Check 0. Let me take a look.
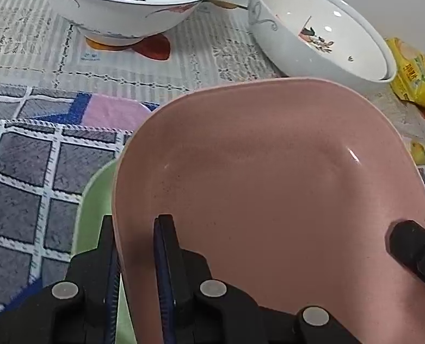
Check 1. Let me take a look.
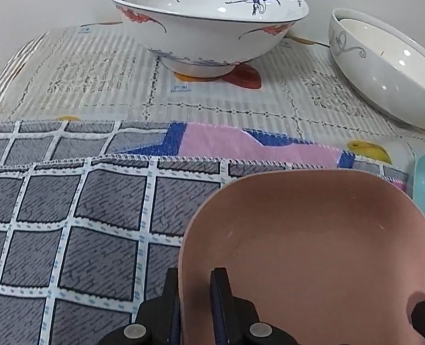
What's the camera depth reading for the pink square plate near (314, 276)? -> 13.4 cm
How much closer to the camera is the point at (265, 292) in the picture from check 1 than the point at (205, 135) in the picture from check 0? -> 2.3 cm
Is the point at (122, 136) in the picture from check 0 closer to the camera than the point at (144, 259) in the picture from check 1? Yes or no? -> no
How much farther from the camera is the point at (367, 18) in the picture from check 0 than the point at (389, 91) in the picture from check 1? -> 24.2 cm
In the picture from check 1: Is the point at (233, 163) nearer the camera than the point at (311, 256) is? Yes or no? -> no
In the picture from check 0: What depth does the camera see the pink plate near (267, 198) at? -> 15.4 cm
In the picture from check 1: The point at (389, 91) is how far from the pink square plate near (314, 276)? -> 19.7 cm
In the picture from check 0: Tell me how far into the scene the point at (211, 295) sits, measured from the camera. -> 8.0 cm
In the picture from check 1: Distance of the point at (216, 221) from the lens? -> 13.4 cm
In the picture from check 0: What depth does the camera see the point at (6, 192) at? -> 17.1 cm
